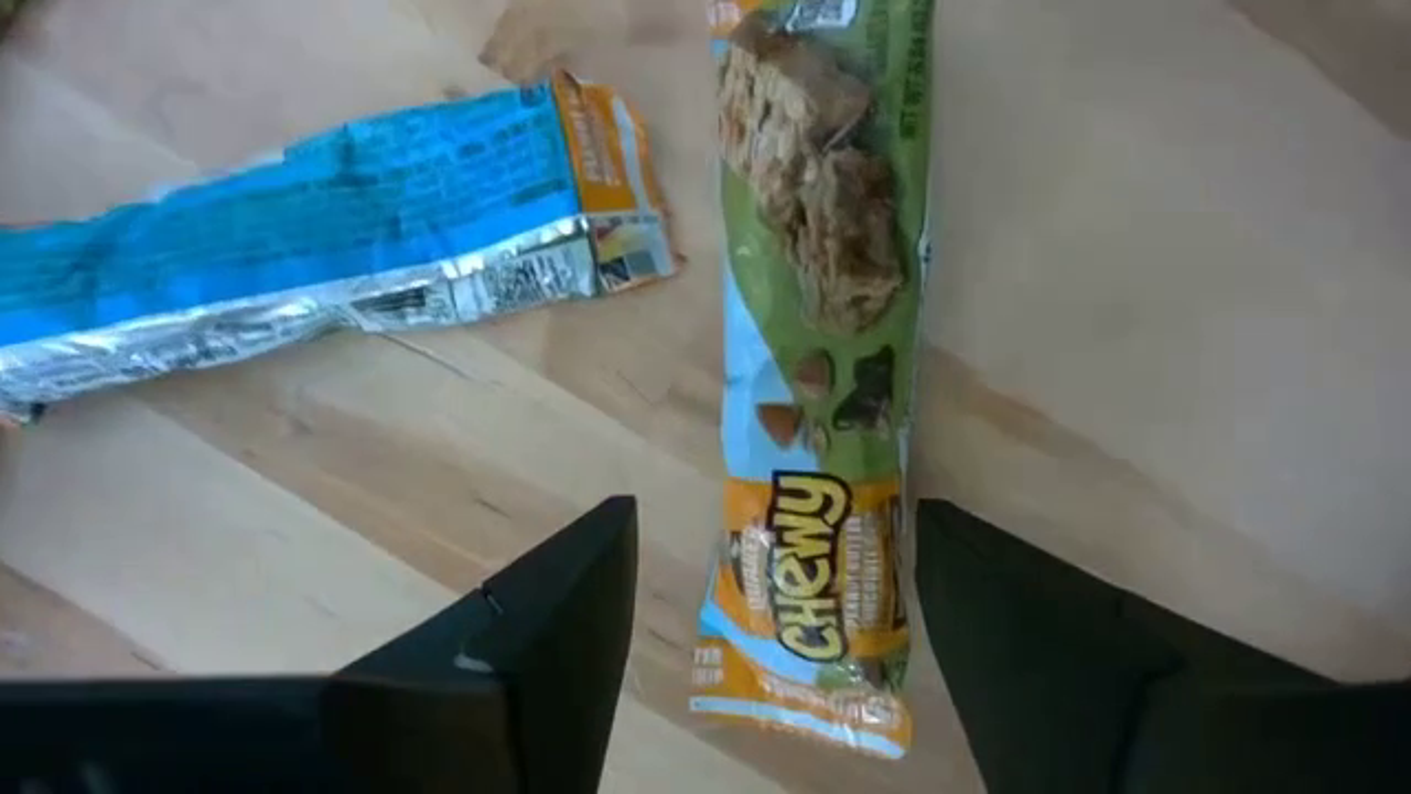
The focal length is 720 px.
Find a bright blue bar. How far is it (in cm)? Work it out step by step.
Position in the image: (311, 245)
Endpoints: (294, 145), (334, 328)
Apparent size = sqrt((334 - 294)^2 + (328 - 145)^2) = 187 px
Real size ≈ 3.2 cm
Depth = focal length * real size / apparent size = 720 * 3.2 / 187 = 12.3 cm
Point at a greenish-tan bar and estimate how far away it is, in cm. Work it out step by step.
Position in the image: (821, 331)
Endpoints: (723, 373), (912, 379)
Apparent size = sqrt((912 - 723)^2 + (379 - 373)^2) = 189 px
Real size ≈ 3.2 cm
Depth = focal length * real size / apparent size = 720 * 3.2 / 189 = 12.2 cm
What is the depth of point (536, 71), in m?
0.130
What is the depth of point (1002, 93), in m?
0.124
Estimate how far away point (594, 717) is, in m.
0.084
